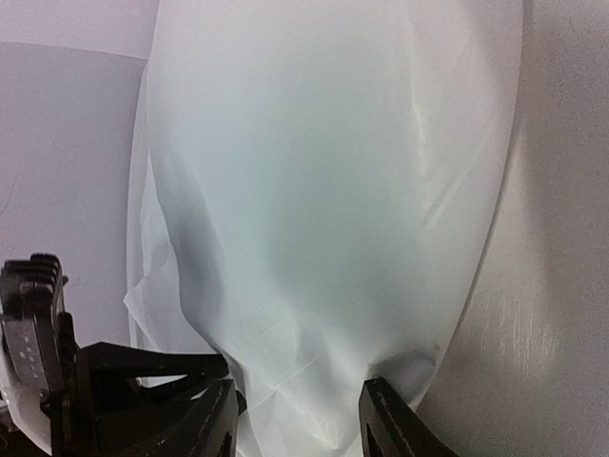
Tell me the distance from the camera to the surface at (369, 322). Give it in millimeters. Roughly is fine. Digits only.
98
Tell me the distance from the viewpoint to the surface at (278, 442). Give it in millimeters. Roughly is fine. Digits only.
138
Depth to the surface at (273, 242), please. Give it in millimeters. Roughly is fine. Digits only.
143
